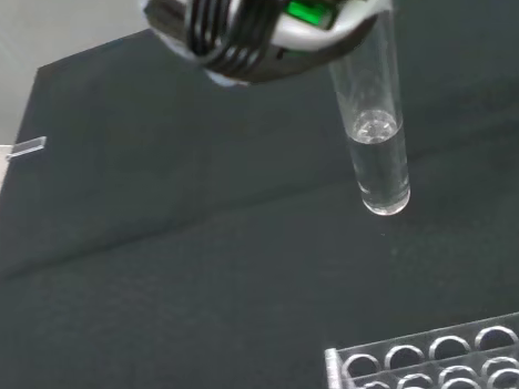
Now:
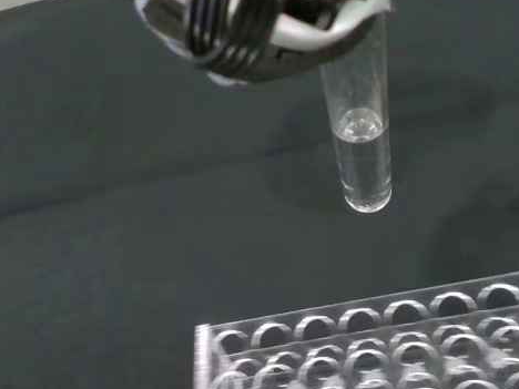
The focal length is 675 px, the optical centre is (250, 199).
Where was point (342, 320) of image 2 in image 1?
[476, 339]
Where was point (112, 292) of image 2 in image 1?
[224, 319]
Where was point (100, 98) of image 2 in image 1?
[188, 128]
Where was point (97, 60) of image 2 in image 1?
[180, 91]
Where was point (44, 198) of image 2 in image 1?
[145, 230]
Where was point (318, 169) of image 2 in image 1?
[420, 183]
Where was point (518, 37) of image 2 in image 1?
out of view
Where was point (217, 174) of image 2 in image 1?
[316, 195]
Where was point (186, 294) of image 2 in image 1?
[299, 317]
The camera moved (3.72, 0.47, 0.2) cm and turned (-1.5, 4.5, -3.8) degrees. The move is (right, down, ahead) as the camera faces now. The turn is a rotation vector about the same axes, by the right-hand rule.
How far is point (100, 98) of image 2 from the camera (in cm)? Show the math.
In image 1: (188, 128)
Lens distortion: small
Corrected for the turn = (188, 128) rotated by (1.5, -4.5, 3.8) degrees = (139, 103)
Disparity in x = 139 - 100 = 39 px
Pixels from centre = 139 - 250 = -111 px
Depth = (focal length · move right - pixels from centre · move ahead) / disparity = (675 · 3.72 - (-111) · 0.2) / 39 = (2511 - (-22.2)) / 39 = 2533.2 / 39 = 65.0 cm
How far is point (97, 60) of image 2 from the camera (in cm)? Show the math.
In image 1: (180, 91)
Lens distortion: small
Corrected for the turn = (180, 91) rotated by (1.5, -4.5, 3.8) degrees = (134, 65)
Disparity in x = 134 - 97 = 37 px
Pixels from centre = 134 - 250 = -116 px
Depth = (focal length · move right - pixels from centre · move ahead) / disparity = (675 · 3.72 - (-116) · 0.2) / 37 = (2511 - (-23.2)) / 37 = 2534.2 / 37 = 68.5 cm
